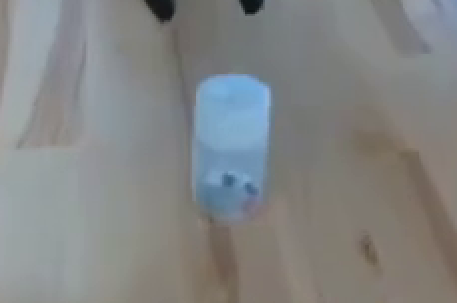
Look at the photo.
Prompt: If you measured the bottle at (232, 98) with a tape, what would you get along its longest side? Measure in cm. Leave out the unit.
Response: 6.8

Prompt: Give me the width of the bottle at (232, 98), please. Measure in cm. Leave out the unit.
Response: 3.4

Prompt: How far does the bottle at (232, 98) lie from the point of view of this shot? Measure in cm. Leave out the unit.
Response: 27.9

